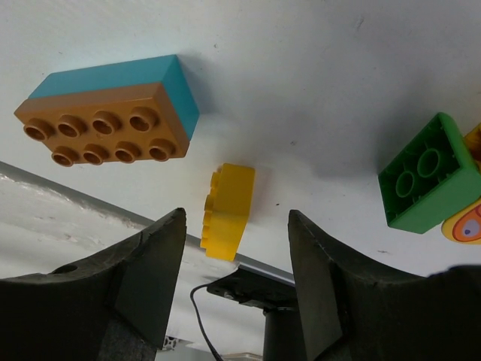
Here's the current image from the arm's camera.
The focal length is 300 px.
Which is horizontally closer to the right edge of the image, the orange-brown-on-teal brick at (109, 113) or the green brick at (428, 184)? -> the green brick
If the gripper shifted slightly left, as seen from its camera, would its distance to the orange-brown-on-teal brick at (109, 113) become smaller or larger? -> smaller
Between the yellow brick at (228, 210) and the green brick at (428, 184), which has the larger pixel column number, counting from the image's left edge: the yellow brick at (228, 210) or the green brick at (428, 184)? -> the green brick
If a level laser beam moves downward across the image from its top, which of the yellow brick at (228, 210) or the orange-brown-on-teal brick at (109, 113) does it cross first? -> the orange-brown-on-teal brick
